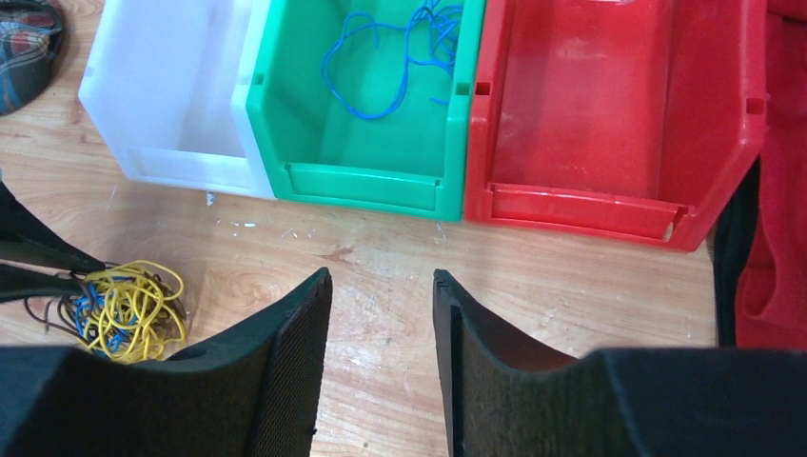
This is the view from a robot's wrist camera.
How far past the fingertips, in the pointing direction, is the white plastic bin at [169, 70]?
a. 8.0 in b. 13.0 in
a
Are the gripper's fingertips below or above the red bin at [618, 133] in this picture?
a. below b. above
a
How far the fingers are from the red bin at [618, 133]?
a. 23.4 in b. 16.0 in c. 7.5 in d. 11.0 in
c
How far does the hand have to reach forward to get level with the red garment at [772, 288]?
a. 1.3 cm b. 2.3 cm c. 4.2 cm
b
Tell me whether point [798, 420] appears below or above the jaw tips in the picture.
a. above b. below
b
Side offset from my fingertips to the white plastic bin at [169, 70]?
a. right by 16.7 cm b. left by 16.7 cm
b
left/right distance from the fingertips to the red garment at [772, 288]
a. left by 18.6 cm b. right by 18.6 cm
b
